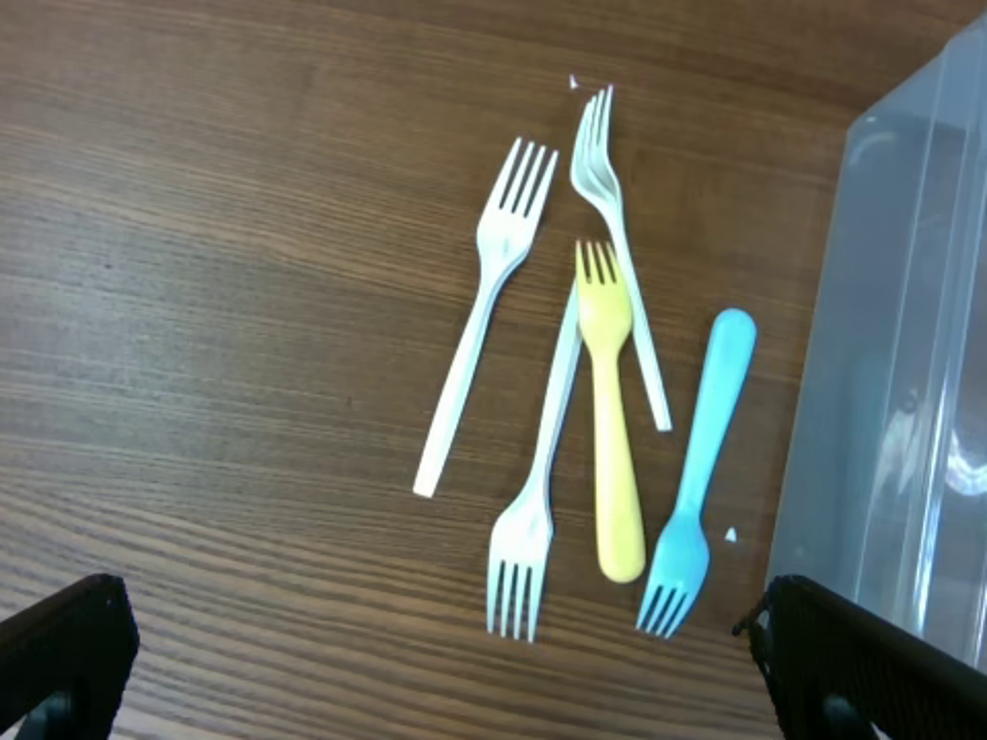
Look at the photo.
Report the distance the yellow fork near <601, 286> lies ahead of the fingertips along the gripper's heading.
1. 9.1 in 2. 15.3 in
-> 1.
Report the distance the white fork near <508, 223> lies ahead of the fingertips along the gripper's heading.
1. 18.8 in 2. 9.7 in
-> 2.
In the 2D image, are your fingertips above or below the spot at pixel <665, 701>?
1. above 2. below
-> 1.
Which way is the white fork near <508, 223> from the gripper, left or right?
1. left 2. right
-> 2.
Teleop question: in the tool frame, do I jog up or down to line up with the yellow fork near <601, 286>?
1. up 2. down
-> 2.
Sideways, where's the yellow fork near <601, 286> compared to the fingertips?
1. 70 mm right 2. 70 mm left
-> 1.
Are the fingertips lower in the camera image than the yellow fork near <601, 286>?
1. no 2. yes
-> 2.
